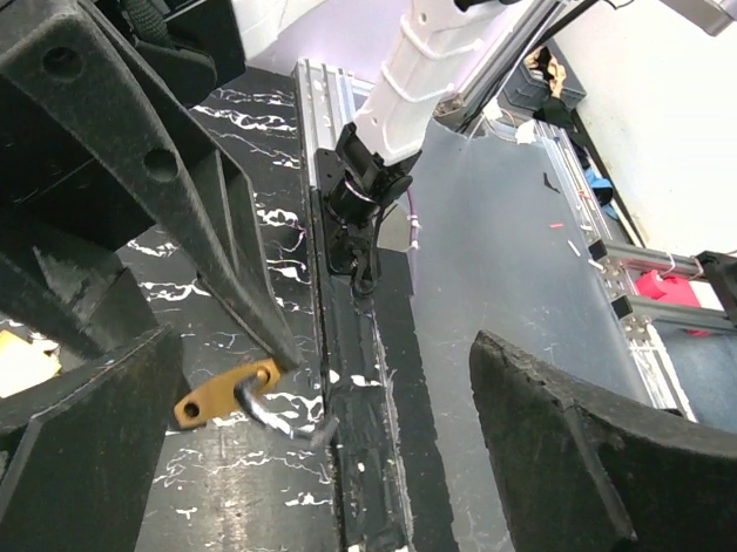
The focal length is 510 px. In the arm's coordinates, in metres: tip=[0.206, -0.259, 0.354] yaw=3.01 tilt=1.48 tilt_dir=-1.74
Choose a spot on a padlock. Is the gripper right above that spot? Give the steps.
Padlock: at (222, 394)
Where the gripper would land: (295, 363)
Gap right in the image ≈ -0.020 m
Gap up in the image ≈ -0.010 m
Image right, in the arm's axes = (cos(yaw), sin(yaw)) = (cos(3.01), sin(3.01)) = (-0.991, 0.131)
Image up, in the arm's axes = (-sin(yaw), cos(yaw)) = (-0.131, -0.991)
Move = gap right × image right + gap up × image up = -0.020 × (-0.991, 0.131) + (-0.010) × (-0.131, -0.991) = (0.021, 0.007) m
New position = tip + move = (0.206, -0.259) + (0.021, 0.007) = (0.227, -0.252) m
Length of the move = √(0.021² + 0.007²) = 0.022 m
Lined up (within 0.02 m)? 0.022 ≥ 0.02, so no
